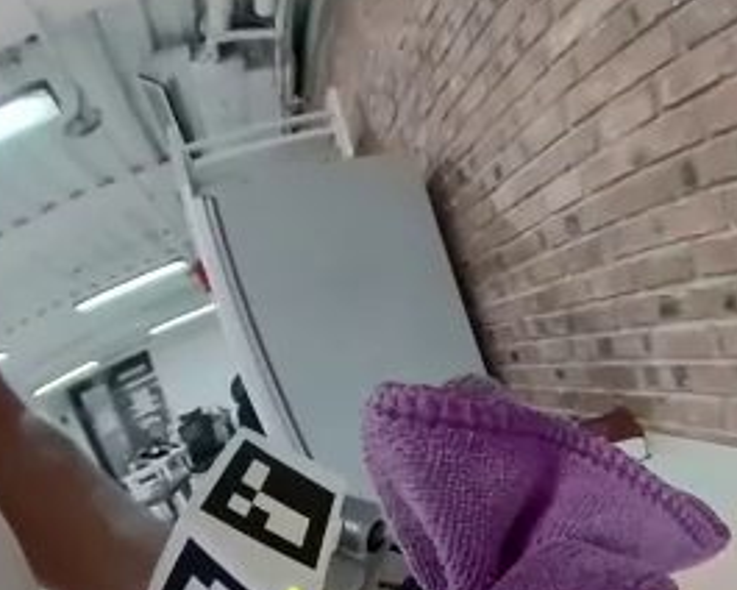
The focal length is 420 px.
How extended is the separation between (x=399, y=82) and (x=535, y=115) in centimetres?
70.9

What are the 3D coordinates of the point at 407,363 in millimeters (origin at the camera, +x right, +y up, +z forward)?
(95, -172, 1091)

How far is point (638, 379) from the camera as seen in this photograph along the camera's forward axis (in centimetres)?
63.6

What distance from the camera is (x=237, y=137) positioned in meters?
1.792

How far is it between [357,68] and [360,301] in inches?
43.38

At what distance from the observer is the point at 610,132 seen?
1.962 feet

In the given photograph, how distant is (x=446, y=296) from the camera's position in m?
1.147

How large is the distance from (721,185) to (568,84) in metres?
0.342

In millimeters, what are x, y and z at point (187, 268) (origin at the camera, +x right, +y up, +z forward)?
(-2054, 345, 5155)

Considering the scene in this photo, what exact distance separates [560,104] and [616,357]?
481 mm

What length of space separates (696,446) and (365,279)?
85.1cm

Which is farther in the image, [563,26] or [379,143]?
[379,143]

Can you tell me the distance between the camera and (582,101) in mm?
645

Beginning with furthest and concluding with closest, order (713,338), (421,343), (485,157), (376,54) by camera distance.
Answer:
1. (376,54)
2. (421,343)
3. (485,157)
4. (713,338)

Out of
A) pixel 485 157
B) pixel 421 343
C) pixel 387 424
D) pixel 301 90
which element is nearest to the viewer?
pixel 387 424

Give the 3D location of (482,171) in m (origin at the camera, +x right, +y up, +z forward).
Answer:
(0.256, 0.306, 1.017)

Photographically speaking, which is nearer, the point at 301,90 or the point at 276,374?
the point at 276,374

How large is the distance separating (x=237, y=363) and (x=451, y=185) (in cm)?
71.1

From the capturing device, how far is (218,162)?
1.753 m

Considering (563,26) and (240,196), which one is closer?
(563,26)

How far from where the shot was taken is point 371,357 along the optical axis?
1.079m

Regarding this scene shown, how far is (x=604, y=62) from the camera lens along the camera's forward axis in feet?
1.898

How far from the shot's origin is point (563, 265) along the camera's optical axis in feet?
2.601
